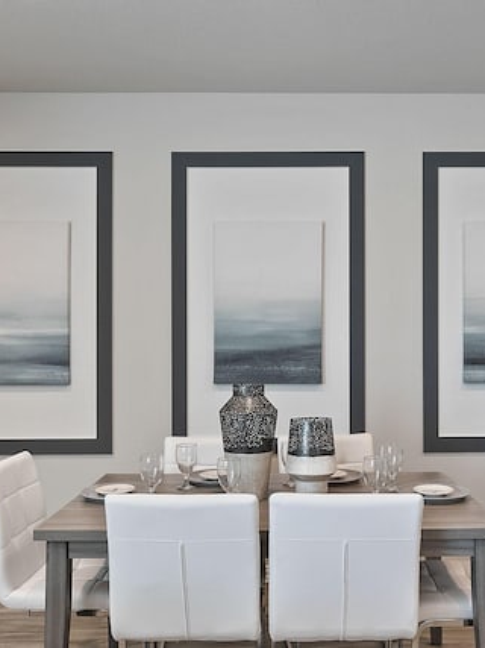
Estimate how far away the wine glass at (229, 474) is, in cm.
298.0
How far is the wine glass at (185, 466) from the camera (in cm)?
310.0
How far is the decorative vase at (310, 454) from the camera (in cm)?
293.6
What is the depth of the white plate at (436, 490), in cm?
310.2
